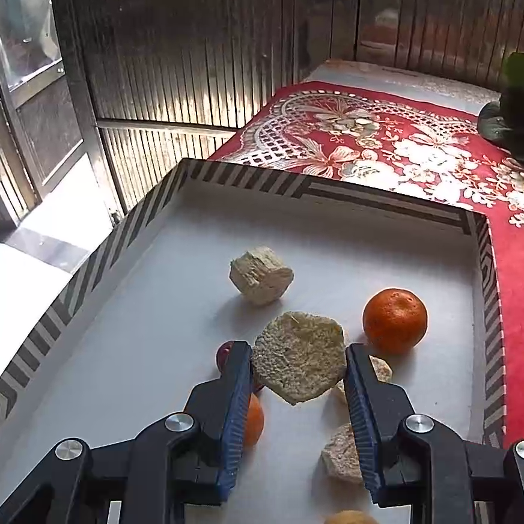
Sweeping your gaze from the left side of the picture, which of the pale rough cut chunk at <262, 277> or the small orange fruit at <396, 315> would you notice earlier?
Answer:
the pale rough cut chunk
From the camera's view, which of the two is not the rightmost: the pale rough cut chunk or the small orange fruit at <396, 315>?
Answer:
the pale rough cut chunk
